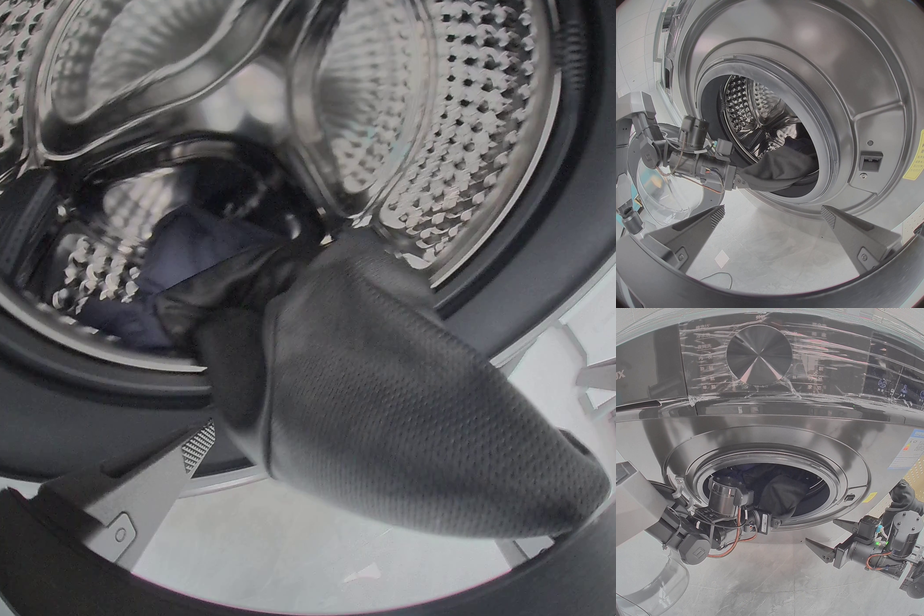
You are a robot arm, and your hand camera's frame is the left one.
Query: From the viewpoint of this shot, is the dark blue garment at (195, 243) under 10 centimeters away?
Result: no
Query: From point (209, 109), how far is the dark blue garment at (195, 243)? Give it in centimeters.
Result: roughly 14.6 centimeters
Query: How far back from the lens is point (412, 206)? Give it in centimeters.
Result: roughly 30.6 centimeters
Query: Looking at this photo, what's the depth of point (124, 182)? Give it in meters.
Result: roughly 0.207 meters
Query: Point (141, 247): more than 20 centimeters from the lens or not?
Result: yes
